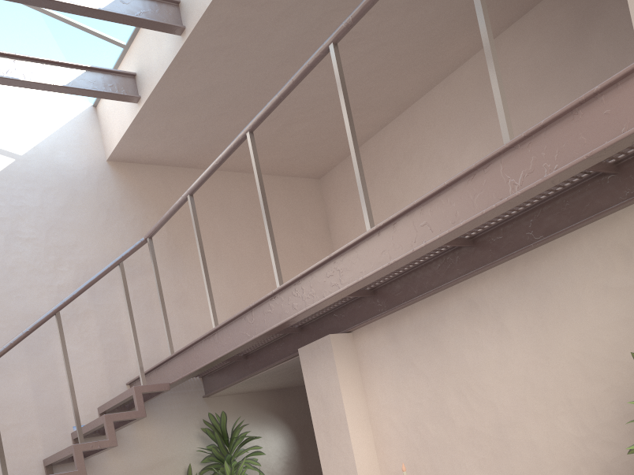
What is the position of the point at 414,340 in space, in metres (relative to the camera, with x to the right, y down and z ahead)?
(0.58, 0.60, 4.28)

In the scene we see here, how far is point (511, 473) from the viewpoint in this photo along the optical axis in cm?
361

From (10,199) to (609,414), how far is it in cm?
508

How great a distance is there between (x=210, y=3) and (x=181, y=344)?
2.83 metres

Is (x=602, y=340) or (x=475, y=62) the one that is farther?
(x=475, y=62)

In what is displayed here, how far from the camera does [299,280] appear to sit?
403cm

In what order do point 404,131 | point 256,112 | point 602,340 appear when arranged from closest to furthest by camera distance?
point 602,340
point 256,112
point 404,131

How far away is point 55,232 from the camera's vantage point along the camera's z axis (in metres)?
6.38

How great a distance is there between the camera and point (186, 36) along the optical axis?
5525mm

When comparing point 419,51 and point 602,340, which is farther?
point 419,51

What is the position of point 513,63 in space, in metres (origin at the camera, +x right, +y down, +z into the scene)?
(1.54, -1.31, 6.14)

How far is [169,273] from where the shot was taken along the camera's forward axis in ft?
22.4

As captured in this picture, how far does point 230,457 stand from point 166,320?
4.28 feet

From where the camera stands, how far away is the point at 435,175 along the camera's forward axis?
6.79 m

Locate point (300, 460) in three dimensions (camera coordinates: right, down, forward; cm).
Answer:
(-17, 215, 681)

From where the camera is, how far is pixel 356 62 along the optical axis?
6.23m

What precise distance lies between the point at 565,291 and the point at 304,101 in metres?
3.70

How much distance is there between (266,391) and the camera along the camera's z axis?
22.6ft

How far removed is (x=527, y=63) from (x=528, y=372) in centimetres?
318

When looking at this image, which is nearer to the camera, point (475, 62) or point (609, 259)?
point (609, 259)

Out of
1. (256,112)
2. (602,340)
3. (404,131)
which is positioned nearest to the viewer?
(602,340)

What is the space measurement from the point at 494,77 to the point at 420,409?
202cm

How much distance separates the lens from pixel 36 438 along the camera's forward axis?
5.59 meters
